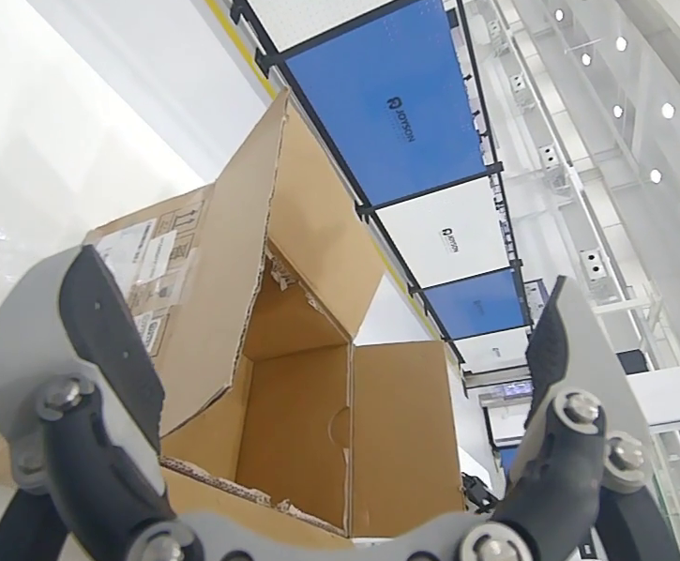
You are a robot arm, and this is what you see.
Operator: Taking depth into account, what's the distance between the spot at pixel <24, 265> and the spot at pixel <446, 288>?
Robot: About 4.150 m.
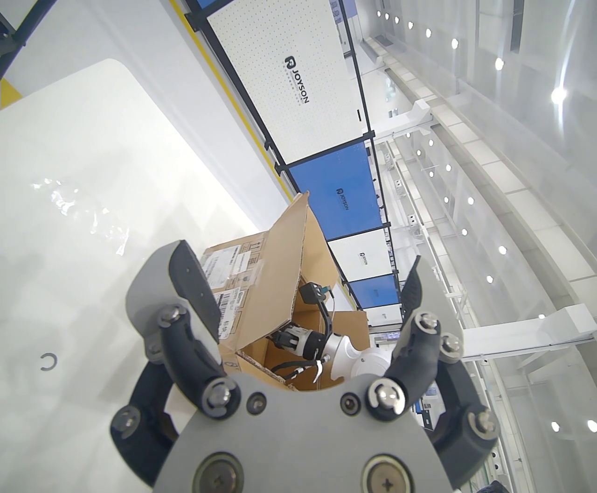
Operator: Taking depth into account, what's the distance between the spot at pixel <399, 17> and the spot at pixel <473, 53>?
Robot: About 3.256 m.
